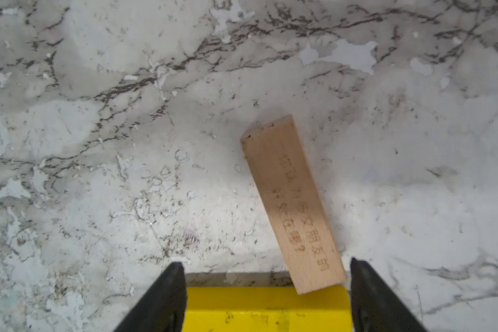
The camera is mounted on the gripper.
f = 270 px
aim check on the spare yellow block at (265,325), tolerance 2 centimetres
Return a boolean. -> False
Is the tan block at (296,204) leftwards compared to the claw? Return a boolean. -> False
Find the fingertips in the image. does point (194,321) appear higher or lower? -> Lower
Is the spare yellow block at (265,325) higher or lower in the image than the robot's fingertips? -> Lower
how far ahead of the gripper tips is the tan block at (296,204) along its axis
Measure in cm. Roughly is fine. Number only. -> 3
